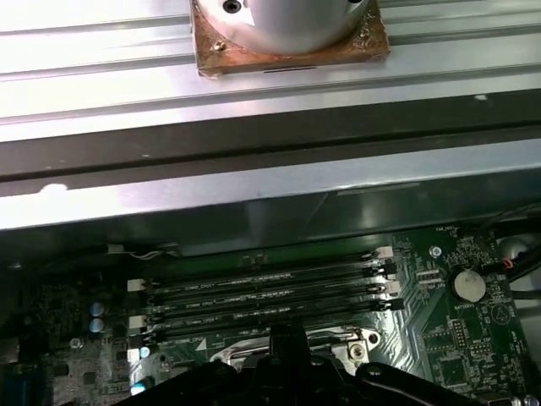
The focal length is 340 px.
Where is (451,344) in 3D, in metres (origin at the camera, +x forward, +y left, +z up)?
(0.205, -0.113, -0.085)

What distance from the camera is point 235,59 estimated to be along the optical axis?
26.3 centimetres

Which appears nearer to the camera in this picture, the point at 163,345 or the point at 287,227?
the point at 287,227

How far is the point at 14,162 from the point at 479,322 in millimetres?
246

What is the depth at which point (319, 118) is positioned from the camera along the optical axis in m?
0.072

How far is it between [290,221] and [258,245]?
0.190 ft

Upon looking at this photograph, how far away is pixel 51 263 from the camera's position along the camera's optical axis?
16.5 cm

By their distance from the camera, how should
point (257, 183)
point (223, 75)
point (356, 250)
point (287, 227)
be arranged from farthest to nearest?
point (223, 75) → point (356, 250) → point (287, 227) → point (257, 183)

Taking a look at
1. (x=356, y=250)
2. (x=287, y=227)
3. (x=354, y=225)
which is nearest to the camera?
(x=287, y=227)

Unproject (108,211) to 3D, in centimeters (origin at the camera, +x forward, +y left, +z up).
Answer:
(6.7, 3.2, -0.1)

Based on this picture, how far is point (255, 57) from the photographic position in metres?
0.265

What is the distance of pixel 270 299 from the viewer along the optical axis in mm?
206

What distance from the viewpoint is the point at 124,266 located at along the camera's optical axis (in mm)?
207

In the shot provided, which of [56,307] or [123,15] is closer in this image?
[56,307]

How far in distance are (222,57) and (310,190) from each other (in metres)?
0.228

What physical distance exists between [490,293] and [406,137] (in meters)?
0.193

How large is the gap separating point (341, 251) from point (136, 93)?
19.8 centimetres

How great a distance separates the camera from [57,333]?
19.8cm

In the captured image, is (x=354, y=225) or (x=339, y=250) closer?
(x=354, y=225)

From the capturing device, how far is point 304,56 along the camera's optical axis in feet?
0.877

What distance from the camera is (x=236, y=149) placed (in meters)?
0.070

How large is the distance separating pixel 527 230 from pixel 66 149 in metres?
0.288

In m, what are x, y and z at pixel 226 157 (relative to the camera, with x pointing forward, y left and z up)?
(0.071, 0.009, 0.010)
